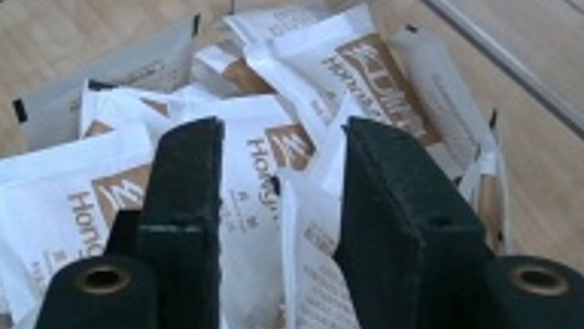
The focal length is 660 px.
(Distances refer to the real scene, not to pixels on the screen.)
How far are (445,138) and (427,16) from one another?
45 millimetres

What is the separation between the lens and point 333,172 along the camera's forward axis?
18.5cm

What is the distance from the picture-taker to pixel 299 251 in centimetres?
15.9

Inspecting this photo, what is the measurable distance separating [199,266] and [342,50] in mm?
153

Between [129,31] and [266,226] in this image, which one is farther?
[129,31]

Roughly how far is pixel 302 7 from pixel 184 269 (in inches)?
6.55

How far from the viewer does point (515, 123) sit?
188 mm

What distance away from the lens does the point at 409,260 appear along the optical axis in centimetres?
7.7

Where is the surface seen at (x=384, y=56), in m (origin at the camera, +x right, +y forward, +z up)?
(0.030, 0.220, 0.036)

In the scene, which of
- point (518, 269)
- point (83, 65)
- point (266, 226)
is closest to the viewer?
point (518, 269)

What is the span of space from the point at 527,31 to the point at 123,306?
141 mm

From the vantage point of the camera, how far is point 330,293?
0.163m

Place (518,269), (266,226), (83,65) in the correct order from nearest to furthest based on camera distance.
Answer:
1. (518,269)
2. (266,226)
3. (83,65)

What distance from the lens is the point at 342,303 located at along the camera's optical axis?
6.43 inches

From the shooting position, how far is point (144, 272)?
0.069m

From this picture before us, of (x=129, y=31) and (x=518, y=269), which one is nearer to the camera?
(x=518, y=269)

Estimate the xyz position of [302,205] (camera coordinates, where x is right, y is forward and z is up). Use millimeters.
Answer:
(2, 160, -10)

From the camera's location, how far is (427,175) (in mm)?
88

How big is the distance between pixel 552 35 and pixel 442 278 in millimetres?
114

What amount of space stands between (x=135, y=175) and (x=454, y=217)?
0.121 metres

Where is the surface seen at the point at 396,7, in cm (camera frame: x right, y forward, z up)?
(2.9, 18.9, 4.5)

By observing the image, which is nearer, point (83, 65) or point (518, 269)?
point (518, 269)

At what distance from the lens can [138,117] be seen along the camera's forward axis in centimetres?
19.2
